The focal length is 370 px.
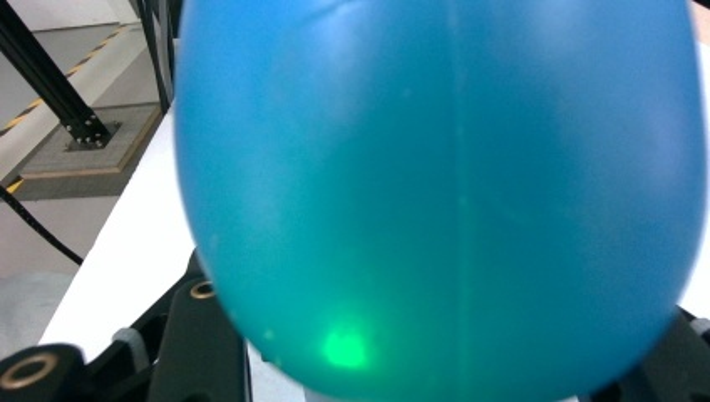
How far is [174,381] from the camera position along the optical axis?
5.4 cm

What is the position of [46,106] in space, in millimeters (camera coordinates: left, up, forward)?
(1561, 476, 1828)

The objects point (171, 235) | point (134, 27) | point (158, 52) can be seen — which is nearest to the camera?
point (171, 235)

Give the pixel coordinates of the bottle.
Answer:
[436, 193]

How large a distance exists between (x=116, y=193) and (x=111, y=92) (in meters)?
0.842

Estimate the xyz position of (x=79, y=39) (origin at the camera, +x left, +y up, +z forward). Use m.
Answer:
(1.892, 1.109, 2.486)

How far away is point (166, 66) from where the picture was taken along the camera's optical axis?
0.339 m

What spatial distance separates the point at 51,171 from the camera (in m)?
1.446

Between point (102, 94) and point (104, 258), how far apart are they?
2.089 m

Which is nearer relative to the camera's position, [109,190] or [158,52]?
[158,52]

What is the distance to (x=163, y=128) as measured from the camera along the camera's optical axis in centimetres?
33.2

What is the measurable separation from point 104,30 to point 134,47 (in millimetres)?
547

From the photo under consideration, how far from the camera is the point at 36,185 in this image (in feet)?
4.757

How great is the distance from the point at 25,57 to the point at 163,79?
4.390 ft

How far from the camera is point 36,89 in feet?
4.348

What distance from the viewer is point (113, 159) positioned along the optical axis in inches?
57.21

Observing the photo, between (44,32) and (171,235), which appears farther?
(44,32)

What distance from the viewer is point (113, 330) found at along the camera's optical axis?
0.642 ft
